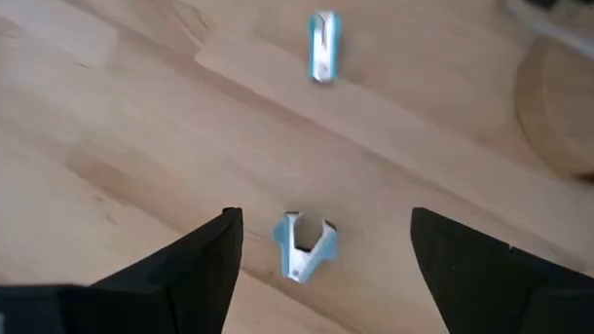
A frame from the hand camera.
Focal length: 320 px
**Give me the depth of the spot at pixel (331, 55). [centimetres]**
26.0cm

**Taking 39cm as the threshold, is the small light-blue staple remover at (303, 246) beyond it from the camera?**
No

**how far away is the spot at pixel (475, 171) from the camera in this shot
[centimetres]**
25.4cm

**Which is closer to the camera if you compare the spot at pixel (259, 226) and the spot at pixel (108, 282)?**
The spot at pixel (108, 282)

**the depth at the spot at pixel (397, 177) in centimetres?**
26.0cm

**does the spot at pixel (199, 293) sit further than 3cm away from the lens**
Yes

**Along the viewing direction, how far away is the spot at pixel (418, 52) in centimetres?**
27.0cm

